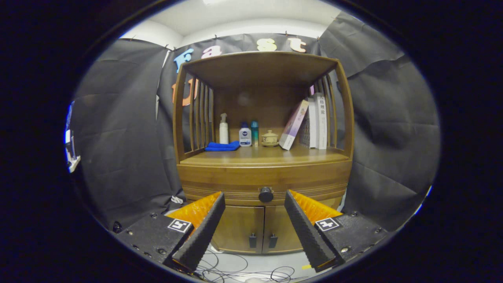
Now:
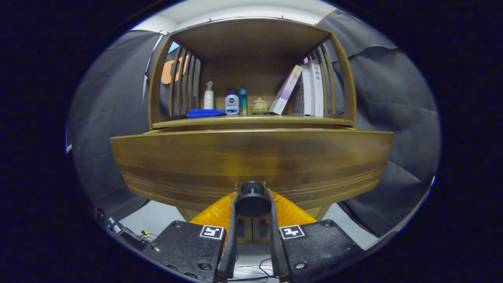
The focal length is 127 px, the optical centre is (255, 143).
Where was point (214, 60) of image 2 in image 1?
[225, 89]
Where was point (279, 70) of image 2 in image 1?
[286, 101]
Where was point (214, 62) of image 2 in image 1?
[226, 91]
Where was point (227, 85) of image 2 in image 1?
[239, 116]
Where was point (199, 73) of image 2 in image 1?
[212, 103]
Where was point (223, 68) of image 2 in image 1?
[235, 99]
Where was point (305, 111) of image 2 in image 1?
[311, 144]
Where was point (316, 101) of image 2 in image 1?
[321, 135]
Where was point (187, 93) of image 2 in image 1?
[204, 125]
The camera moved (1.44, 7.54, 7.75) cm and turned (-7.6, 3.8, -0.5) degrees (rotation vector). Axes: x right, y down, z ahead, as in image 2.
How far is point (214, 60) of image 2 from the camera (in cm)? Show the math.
In image 1: (225, 89)
Lens distortion: too large to triangulate
Depth: about 49.4 cm
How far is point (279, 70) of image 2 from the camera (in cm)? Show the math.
In image 1: (286, 101)
Lens distortion: too large to triangulate
Depth: about 52.7 cm
